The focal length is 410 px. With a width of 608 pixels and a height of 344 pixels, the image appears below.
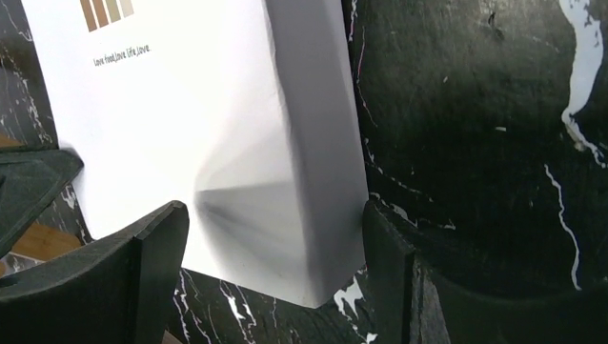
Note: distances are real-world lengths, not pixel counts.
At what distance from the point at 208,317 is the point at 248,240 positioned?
153mm

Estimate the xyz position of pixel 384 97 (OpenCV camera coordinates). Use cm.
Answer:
(2.8, -2.6, 14.2)

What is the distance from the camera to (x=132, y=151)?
17.2 cm

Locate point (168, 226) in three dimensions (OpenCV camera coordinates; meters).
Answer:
(-0.041, 0.016, 0.124)

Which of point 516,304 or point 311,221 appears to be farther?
point 311,221

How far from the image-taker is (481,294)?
0.064 metres

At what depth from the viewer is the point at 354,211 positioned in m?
0.145

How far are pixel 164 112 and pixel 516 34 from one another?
11.6 centimetres

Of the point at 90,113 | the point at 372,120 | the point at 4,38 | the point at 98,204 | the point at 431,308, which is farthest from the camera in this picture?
the point at 4,38

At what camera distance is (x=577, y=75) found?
0.351 feet

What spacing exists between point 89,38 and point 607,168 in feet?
0.612

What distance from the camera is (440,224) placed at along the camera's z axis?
0.145 metres

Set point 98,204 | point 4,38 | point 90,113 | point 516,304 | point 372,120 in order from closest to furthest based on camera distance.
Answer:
point 516,304 < point 372,120 < point 90,113 < point 98,204 < point 4,38

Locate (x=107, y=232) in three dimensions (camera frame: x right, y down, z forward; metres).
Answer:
(-0.102, 0.031, 0.212)

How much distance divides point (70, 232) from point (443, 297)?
391 millimetres

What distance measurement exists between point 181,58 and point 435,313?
107 millimetres

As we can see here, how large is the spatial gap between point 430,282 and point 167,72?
0.109 m

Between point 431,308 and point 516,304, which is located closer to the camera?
point 516,304

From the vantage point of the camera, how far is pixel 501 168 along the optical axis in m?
0.126

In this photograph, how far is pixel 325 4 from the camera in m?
0.129

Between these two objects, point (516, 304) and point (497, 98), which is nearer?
point (516, 304)

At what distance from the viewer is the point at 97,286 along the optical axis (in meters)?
0.078

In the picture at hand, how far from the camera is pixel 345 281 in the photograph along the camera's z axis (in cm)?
14.4
